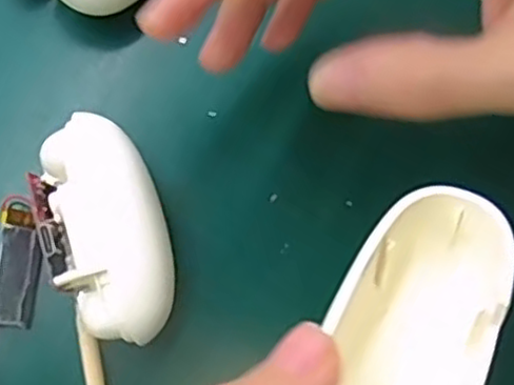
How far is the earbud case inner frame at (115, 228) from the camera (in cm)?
21.3
